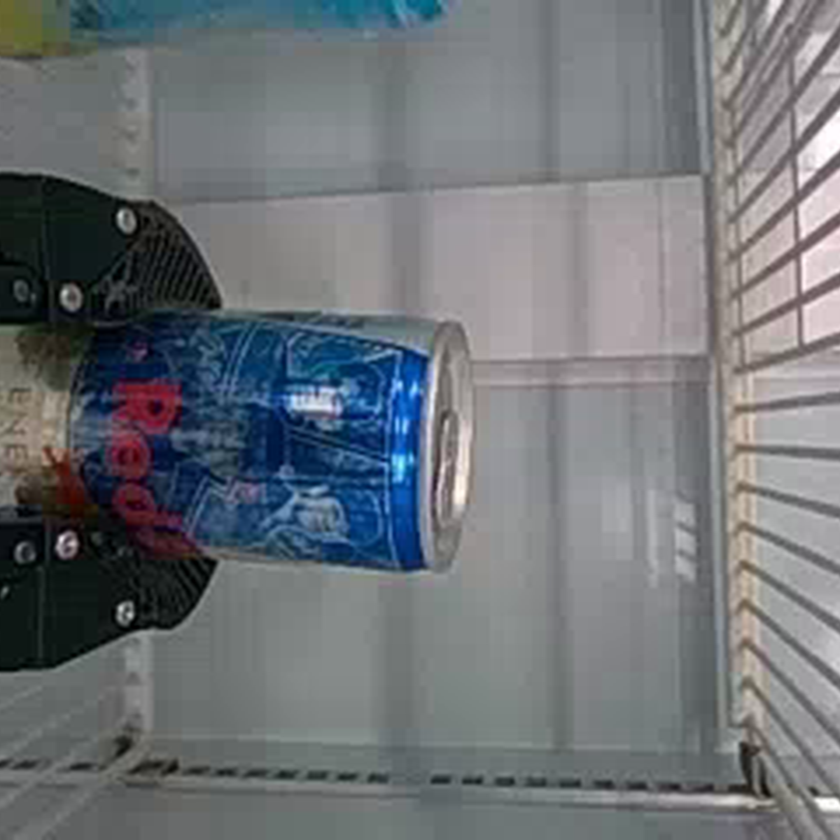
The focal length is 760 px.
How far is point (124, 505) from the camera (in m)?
0.146
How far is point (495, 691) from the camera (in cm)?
36.3
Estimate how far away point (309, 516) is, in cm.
13.9
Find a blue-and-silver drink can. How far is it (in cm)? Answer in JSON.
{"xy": [260, 432], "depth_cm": 13.8}
